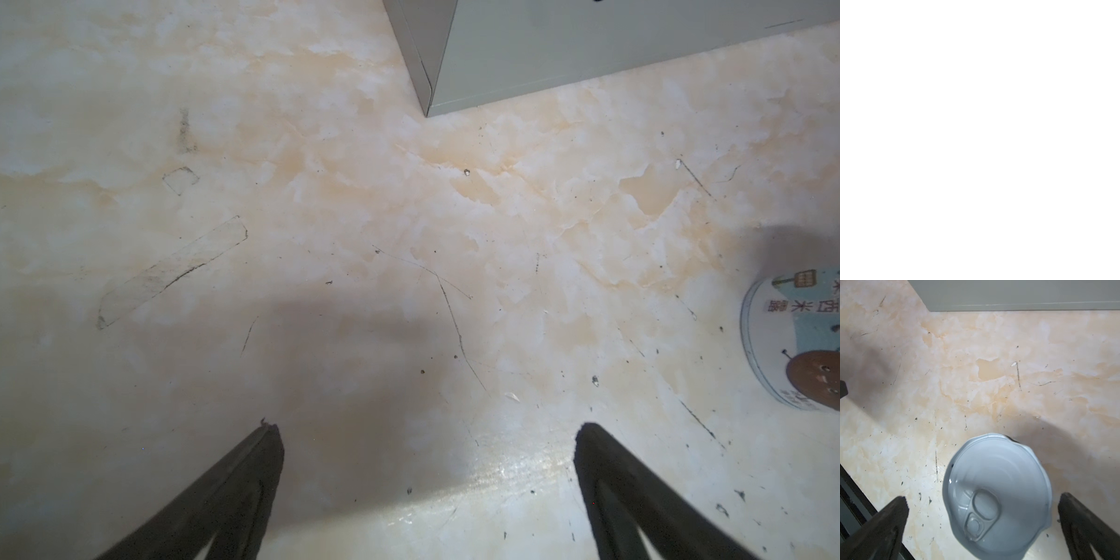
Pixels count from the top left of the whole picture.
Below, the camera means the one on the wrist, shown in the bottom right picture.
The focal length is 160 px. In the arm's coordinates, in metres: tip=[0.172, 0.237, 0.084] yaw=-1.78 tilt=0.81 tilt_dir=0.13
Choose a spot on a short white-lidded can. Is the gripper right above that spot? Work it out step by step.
Short white-lidded can: pixel (998, 486)
Spot straight below the gripper: (987, 497)
Gap right in the picture ≈ 0.008 m
Gap up in the picture ≈ 0.007 m
Picture right, in the arm's axes = (cos(yaw), sin(yaw)) = (cos(-1.78), sin(-1.78)) = (-0.208, -0.978)
Picture up, in the arm's axes = (-sin(yaw), cos(yaw)) = (0.978, -0.208)
Move = gap right · picture right + gap up · picture up = 0.008 · (-0.208, -0.978) + 0.007 · (0.978, -0.208) = (0.005, -0.009) m
New position = tip + move = (0.172, 0.237) + (0.005, -0.009) = (0.177, 0.228) m
Length of the move = √(0.005² + (-0.009)²) = 0.010 m
Lined up (within 0.02 m)? 0.010 < 0.02, so yes
